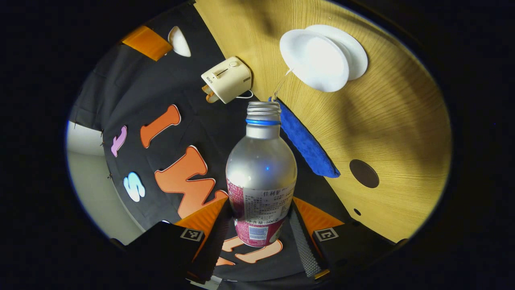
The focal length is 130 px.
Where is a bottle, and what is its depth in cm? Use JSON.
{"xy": [262, 164], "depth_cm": 8.6}
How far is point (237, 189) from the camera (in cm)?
9.2
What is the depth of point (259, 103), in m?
0.09
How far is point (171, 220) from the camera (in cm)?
47.6
